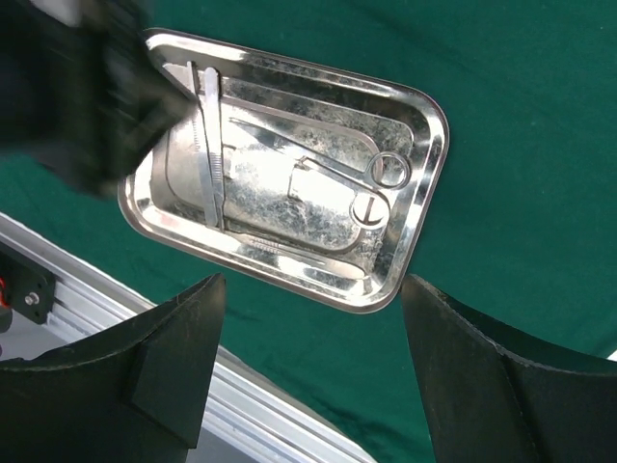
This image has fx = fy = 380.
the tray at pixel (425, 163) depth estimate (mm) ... 249
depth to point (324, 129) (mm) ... 264
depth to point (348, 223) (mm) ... 279
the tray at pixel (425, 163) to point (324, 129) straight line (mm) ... 73
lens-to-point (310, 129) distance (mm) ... 266
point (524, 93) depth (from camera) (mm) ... 221
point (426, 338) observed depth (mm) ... 116
